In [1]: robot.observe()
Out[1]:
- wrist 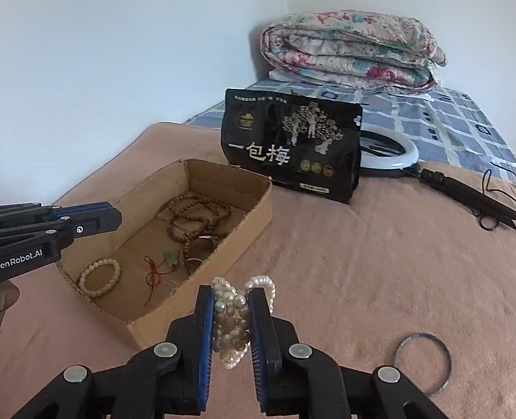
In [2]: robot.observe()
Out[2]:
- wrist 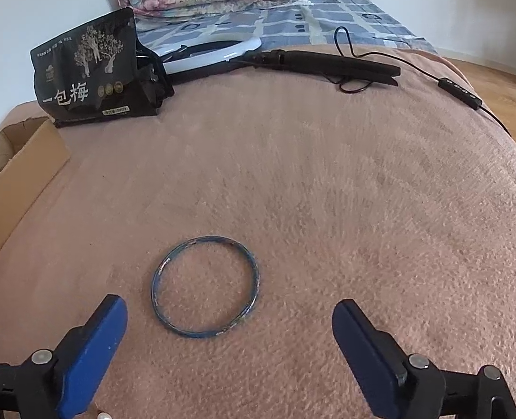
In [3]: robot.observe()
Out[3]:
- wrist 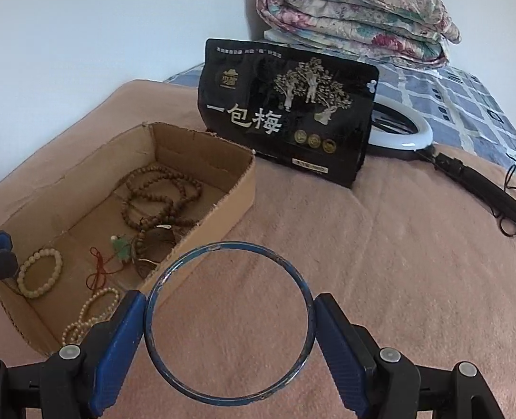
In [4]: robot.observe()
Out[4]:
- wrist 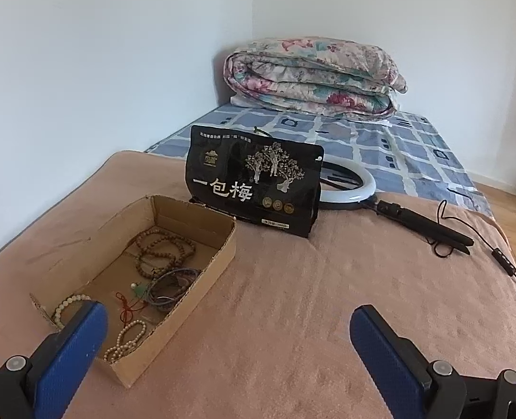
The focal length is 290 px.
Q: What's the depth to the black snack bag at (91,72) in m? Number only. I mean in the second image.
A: 0.334
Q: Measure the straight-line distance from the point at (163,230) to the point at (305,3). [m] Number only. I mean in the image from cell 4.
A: 1.475
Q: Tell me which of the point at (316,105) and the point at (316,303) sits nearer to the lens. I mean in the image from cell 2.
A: point at (316,303)
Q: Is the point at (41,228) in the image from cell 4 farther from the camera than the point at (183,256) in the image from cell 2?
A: Yes
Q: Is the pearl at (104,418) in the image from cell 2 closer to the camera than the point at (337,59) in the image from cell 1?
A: Yes
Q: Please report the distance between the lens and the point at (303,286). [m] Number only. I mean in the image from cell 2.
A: 0.172
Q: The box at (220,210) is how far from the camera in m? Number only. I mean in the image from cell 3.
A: 0.244
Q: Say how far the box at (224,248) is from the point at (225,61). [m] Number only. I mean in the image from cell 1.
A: 0.885
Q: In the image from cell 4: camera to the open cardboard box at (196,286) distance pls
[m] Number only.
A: 0.315
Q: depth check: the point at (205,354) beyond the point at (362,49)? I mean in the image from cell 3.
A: No
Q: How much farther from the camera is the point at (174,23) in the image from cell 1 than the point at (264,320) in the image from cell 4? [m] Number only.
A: 0.342
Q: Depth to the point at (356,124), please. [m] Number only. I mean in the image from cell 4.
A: 1.085
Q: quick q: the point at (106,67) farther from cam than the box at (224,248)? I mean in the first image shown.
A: Yes
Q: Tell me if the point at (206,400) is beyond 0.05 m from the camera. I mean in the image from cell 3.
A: Yes
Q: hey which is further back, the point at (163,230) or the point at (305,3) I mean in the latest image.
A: point at (305,3)
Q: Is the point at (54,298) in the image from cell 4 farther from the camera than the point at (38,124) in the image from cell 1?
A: No
